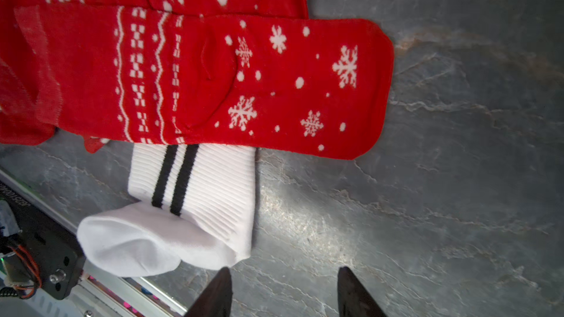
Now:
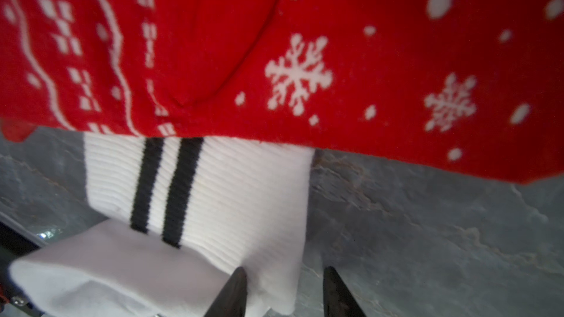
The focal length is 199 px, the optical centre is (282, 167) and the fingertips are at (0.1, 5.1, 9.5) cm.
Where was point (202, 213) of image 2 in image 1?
[195, 189]
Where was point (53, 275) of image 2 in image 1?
[100, 234]
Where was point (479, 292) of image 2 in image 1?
[359, 232]
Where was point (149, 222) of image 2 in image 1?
[163, 198]
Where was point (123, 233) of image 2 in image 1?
[146, 209]
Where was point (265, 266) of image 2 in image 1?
[231, 226]
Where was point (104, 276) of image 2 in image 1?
[137, 225]
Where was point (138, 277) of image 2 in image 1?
[156, 226]
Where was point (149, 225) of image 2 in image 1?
[163, 201]
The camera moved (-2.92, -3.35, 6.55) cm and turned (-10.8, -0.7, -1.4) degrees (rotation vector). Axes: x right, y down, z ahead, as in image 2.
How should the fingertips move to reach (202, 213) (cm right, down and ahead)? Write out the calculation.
Same point in image 1: (195, 189)
Lens distortion: small
Corrected for the turn = (195, 189) rotated by (10.8, 0.7, 1.4) degrees = (198, 149)
Parallax in y = 149 - 213 = -64 px
Pixels from centre = 149 - 167 = -18 px
Depth = (focal length * move down - pixels from centre * move ahead) / parallax = (199 * (-3.35) - (-18) * 6.55) / (-64) = (-666.65 - (-117.9)) / (-64) = -548.75 / (-64) = 8.6 cm
Right of the camera = (x - centre x) * depth / focal length = (202 - 282) * 8.6 / 199 = -3.5 cm
Down from the camera = (y - centre y) * depth / focal length = (213 - 167) * 8.6 / 199 = 2.0 cm
From the fingertips = (right, down, depth) - fingertips = (-3.5, 2.0, 8.6) - (0.1, 5.1, 9.5) = (-3.6, -3.1, -0.9) cm
Would closing now pinch that exact spot? no
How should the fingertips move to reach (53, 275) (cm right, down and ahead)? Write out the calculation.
Same point in image 1: (100, 234)
Lens distortion: small
Corrected for the turn = (100, 234) rotated by (10.8, 0.7, 1.4) degrees = (111, 190)
Parallax in y = 190 - 275 = -85 px
Pixels from centre = 190 - 167 = 23 px
Depth = (focal length * move down - pixels from centre * move ahead) / parallax = (199 * (-3.35) - 23 * 6.55) / (-85) = (-666.65 - 150.65) / (-85) = -817.3 / (-85) = 9.6 cm
Right of the camera ~ -11.1 cm
Down from the camera ~ 4.9 cm
From the fingertips = (right, down, depth) - fingertips = (-11.1, 4.9, 9.6) - (0.1, 5.1, 9.5) = (-11.2, -0.2, 0.1) cm
Would closing now pinch that exact spot? no
